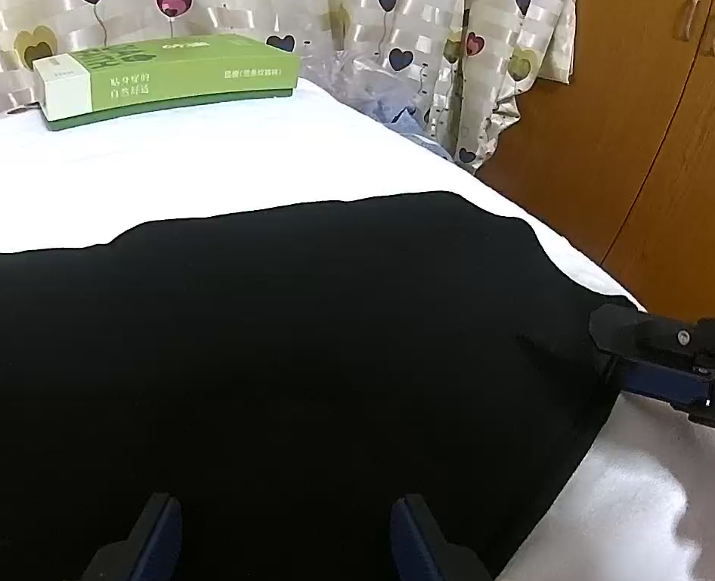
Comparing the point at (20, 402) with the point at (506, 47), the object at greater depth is the point at (506, 47).
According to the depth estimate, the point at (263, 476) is 5 inches from the camera.
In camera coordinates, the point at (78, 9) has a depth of 17 inches.
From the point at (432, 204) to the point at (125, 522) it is 10 inches.
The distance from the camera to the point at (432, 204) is 11 inches.
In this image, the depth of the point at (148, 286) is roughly 7 inches.
